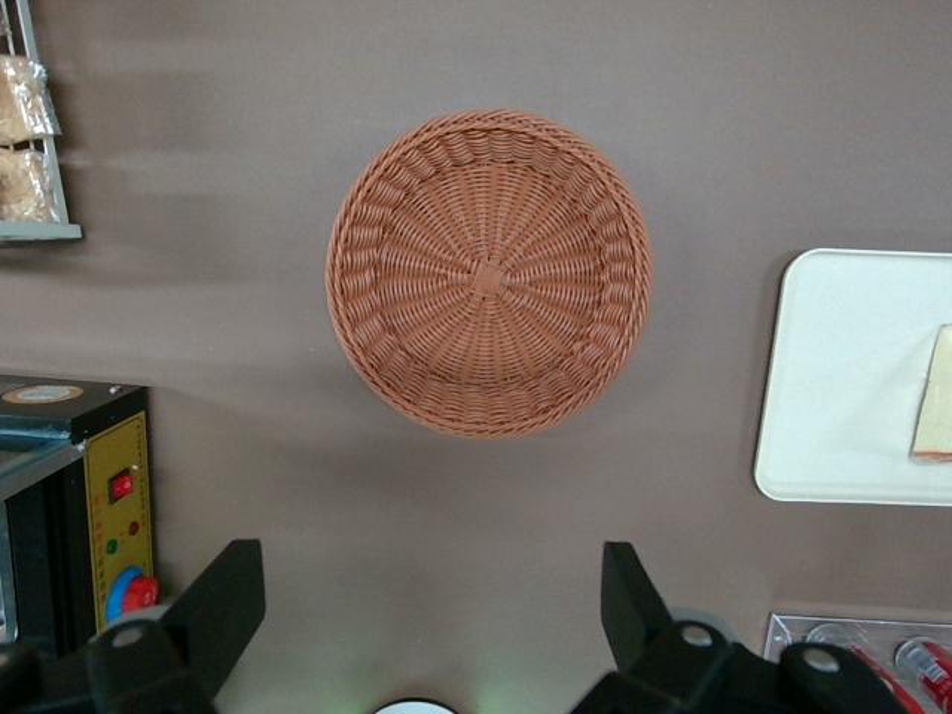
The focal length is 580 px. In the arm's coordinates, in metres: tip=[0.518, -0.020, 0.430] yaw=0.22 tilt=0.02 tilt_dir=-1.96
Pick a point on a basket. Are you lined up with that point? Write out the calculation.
Basket: at (491, 253)
Going straight down, the gripper lands at: (471, 339)
Error right in the image: about 0.021 m
Error up in the image: about 0.083 m
Image right, in the arm's axes = (cos(yaw), sin(yaw)) = (cos(0.22), sin(0.22)) = (0.976, 0.218)
Image up, in the arm's axes = (-sin(yaw), cos(yaw)) = (-0.218, 0.976)
Move = error right * image right + error up * image up = 0.021 * (0.976, 0.218) + 0.083 * (-0.218, 0.976) = (0.002, 0.086) m
New position = tip + move = (0.518, -0.020) + (0.002, 0.086) = (0.520, 0.066) m
Length of the move = sqrt(0.002^2 + 0.086^2) = 0.086 m
Lined up (within 0.02 m)? 0.086 >= 0.02, so no
